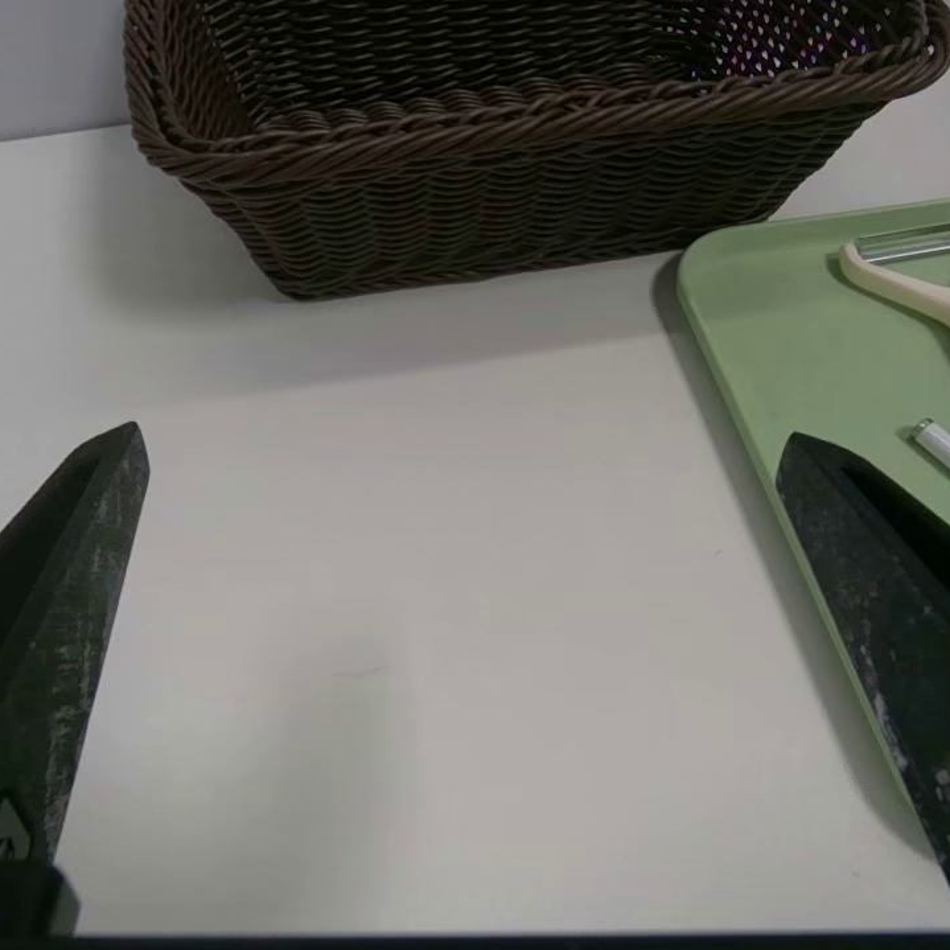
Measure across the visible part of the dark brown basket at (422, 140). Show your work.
Physical size ≈ 26.2 cm
Edge pixels: (142, 148), (835, 148)
Size in pixels = 835 - 142 = 693 px
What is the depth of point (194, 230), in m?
0.418
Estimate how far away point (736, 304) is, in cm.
36.0
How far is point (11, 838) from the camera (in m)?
0.075
